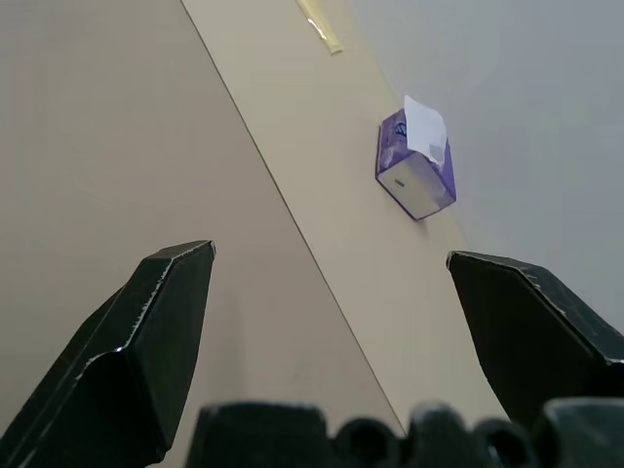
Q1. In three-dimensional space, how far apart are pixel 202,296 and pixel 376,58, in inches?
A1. 25.4

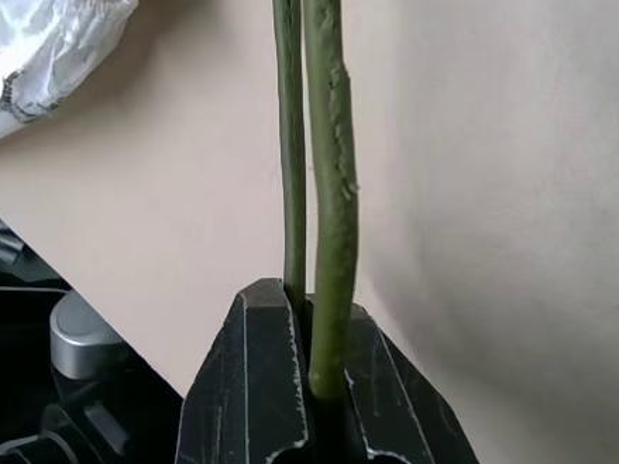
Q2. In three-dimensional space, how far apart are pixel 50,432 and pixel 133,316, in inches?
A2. 7.3

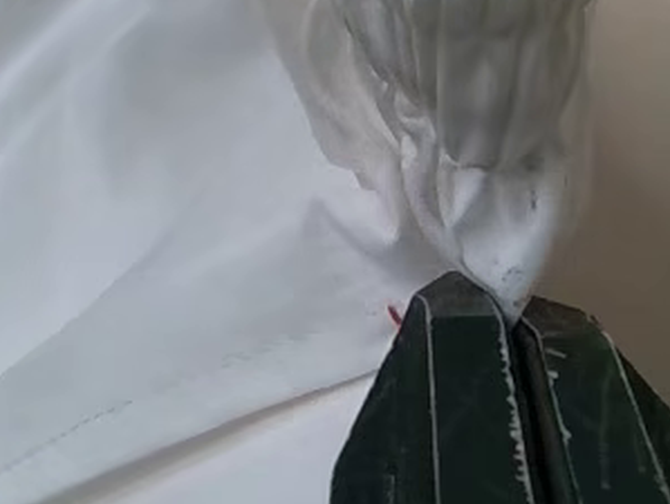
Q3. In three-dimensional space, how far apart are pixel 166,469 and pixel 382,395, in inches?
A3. 2.9

